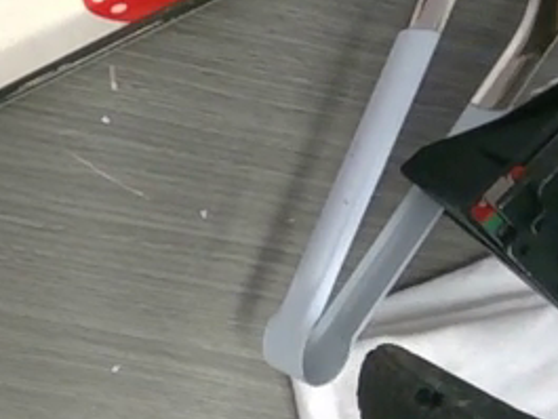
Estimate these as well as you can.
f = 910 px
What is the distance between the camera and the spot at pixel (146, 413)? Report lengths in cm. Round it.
around 37 cm
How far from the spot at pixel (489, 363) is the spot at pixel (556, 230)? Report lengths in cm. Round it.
around 11 cm
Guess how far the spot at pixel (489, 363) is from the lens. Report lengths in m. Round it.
around 0.37 m
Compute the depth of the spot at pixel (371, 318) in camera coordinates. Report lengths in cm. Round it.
around 38 cm
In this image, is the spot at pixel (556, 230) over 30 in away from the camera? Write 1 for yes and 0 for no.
0
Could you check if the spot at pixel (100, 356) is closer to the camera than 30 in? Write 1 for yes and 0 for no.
1
